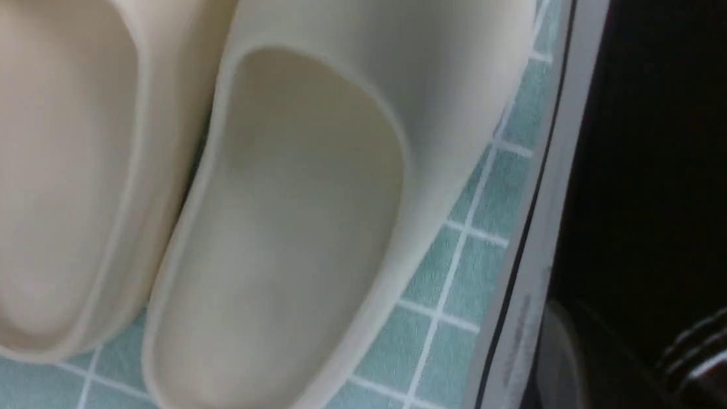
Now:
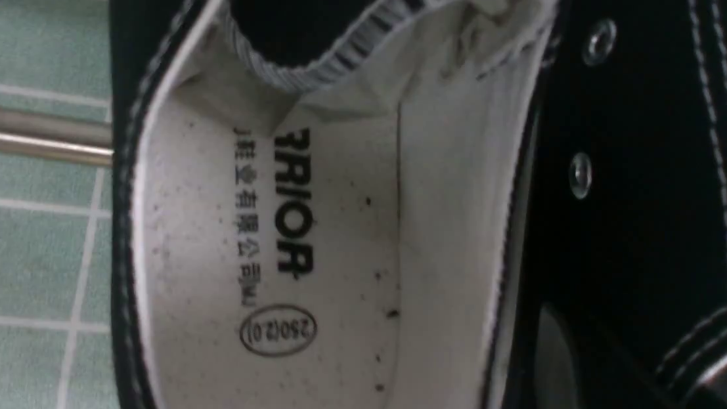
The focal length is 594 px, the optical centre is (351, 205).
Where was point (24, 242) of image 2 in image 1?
out of view
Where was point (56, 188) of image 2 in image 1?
out of view
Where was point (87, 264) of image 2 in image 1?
out of view
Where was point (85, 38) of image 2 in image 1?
out of view
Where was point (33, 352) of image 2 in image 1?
out of view
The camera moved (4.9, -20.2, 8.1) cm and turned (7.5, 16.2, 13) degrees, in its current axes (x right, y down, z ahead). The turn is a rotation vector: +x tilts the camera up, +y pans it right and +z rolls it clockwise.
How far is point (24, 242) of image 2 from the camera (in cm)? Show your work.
Match in image 1: out of view, so can't triangulate
Estimated depth ≈ 20.9 cm
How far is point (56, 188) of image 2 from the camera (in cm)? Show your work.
Match in image 1: out of view, so can't triangulate
Estimated depth ≈ 21.3 cm
